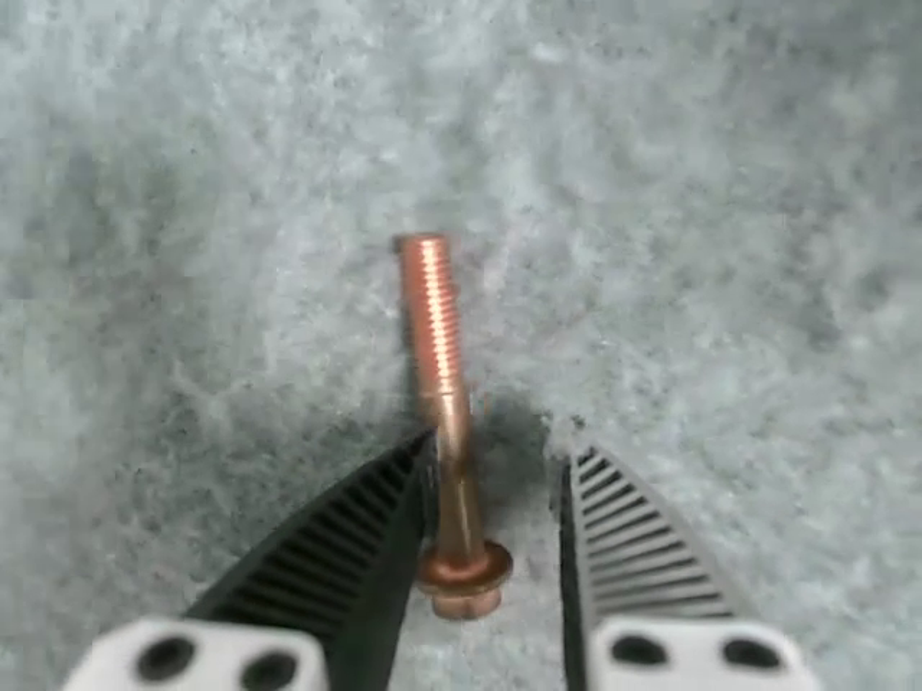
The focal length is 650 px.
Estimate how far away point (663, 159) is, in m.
0.114
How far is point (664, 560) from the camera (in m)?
0.090
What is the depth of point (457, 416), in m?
0.130
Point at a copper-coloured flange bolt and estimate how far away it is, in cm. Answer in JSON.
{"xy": [466, 569], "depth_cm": 12.7}
